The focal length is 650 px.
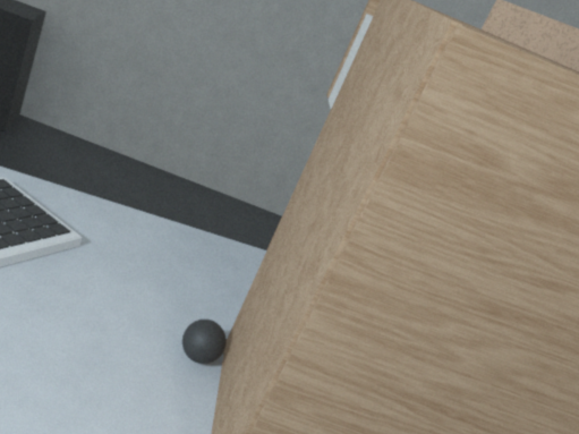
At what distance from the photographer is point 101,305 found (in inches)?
23.46

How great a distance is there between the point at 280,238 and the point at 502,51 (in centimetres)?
27.7

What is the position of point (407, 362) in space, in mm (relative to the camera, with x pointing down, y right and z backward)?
(81, 65, -368)

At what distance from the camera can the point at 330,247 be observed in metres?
0.36

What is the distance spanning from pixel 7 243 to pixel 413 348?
40.7cm

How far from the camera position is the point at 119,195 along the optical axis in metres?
2.81

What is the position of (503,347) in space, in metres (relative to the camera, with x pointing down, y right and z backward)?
(0.071, 0.117, -0.364)

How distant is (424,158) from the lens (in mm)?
321

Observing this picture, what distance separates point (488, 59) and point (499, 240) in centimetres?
9.3

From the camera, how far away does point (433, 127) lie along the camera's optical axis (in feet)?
1.03

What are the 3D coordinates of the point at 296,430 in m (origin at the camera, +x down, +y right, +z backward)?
(0.126, 0.004, -0.387)

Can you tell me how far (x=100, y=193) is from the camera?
2750 mm

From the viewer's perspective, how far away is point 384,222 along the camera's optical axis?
335mm

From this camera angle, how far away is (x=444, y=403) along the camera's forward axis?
1.244 feet

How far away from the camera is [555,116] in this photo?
31.3cm
